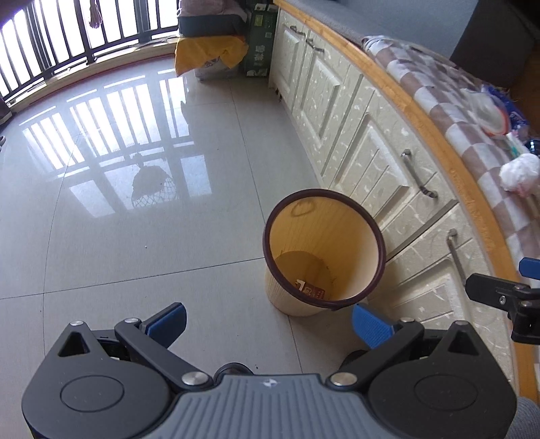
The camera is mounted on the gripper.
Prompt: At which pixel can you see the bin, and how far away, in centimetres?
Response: (x=322, y=252), 69.4 cm

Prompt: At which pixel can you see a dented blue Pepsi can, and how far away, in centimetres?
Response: I can't tell, because I don't see any dented blue Pepsi can.

